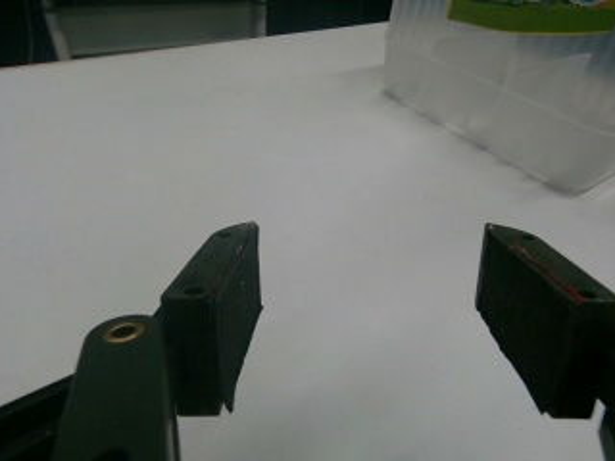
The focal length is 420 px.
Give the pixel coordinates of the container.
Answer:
(548, 106)

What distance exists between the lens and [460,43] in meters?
0.422

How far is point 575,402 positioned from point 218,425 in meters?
0.171

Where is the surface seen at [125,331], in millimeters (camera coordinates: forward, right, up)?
(70, -30, -17)

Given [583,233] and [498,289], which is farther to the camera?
[583,233]

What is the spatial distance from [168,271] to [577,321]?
243 millimetres

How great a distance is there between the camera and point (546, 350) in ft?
0.247

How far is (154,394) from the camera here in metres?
0.056

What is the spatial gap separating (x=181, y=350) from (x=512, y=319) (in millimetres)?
67

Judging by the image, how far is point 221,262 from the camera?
0.082 meters

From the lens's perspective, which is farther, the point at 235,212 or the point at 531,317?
the point at 235,212

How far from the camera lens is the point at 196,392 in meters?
0.076

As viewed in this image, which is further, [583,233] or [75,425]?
[583,233]

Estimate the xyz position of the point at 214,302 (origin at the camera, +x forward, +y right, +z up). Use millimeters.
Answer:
(71, -16, -12)

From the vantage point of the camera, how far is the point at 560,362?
72 mm

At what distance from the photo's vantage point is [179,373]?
0.074 metres

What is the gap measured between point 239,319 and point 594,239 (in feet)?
1.119

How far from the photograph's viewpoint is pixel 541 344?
77mm
